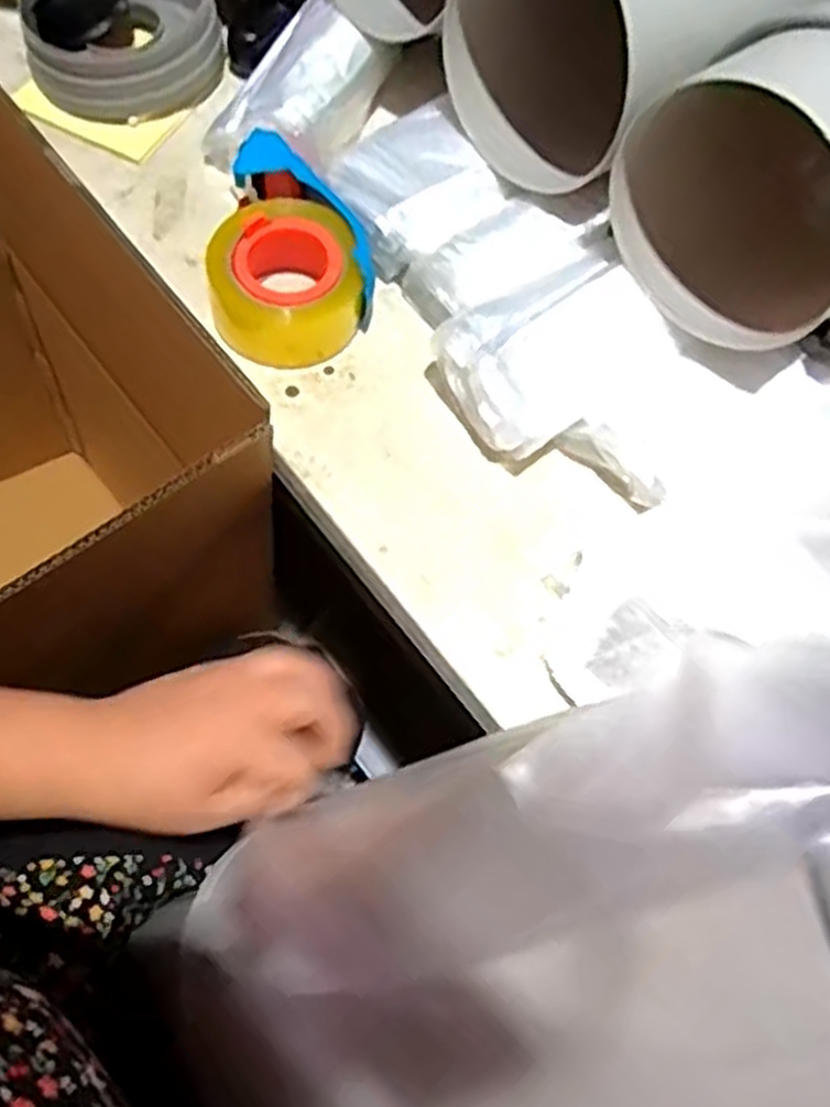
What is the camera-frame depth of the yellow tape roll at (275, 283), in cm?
61.6
